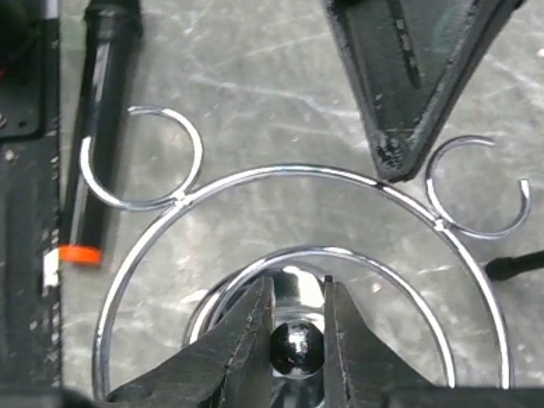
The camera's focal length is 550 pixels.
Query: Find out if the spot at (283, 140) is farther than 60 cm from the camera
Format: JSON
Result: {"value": false}
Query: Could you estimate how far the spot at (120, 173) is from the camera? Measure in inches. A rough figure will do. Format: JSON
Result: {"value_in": 19}
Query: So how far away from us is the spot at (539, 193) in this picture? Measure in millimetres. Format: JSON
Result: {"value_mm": 438}
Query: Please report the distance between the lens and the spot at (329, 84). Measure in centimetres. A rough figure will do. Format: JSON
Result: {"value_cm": 49}
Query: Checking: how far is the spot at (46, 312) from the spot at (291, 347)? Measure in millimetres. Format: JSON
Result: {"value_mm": 384}
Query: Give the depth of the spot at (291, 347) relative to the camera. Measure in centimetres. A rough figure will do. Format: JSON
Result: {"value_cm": 13}
